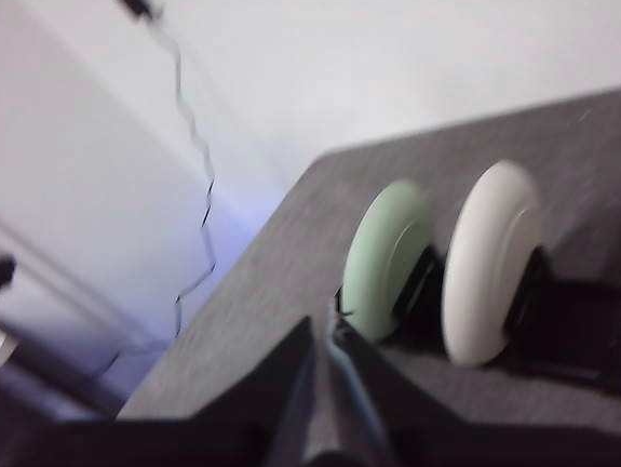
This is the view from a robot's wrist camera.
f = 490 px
What's the 3D distance the spot at pixel (517, 239) to the green plate seen at (387, 261) (inches)? 5.1 in
Can you tell how far the green plate seen at (387, 261) is from the camera (inches)? 19.8 in
Depth check: is the spot at pixel (487, 125) in front of the spot at pixel (54, 309) from the camera's point of view? Yes or no? yes
